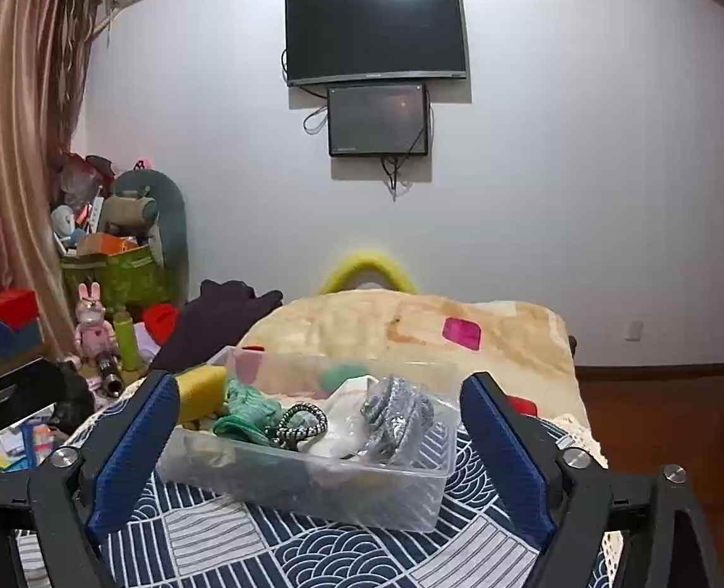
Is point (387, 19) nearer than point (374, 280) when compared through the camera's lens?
Yes

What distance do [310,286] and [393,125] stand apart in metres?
0.80

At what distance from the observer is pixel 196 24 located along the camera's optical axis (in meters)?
1.45

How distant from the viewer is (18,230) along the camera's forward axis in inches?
49.75

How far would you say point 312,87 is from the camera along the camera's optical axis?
1.48 metres

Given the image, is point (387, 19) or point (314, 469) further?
point (387, 19)

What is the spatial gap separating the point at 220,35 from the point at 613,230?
1.97 m

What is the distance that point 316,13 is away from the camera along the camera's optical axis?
130.0cm

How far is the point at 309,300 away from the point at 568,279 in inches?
45.89

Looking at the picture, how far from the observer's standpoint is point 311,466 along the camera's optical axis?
0.831 ft

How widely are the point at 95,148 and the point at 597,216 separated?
102.08 inches

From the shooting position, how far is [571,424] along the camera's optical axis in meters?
0.38

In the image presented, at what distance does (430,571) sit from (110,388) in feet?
3.13

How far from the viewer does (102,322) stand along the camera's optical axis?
3.292 feet

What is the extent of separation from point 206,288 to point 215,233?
87.5 centimetres

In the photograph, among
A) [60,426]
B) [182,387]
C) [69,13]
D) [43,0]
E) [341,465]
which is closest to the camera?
[341,465]

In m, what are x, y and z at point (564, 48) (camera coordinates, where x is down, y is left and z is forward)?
(-0.980, -0.869, 1.214)

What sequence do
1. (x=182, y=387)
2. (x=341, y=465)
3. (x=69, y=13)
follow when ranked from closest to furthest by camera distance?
(x=341, y=465), (x=182, y=387), (x=69, y=13)

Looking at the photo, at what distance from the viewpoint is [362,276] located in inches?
65.77

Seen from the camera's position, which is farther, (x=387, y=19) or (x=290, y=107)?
(x=290, y=107)

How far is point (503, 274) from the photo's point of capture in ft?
5.16

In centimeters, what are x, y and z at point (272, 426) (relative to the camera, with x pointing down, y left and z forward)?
(10.5, 6.8, 29.0)

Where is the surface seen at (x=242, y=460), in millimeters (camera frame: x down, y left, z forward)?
(128, 88, 268)
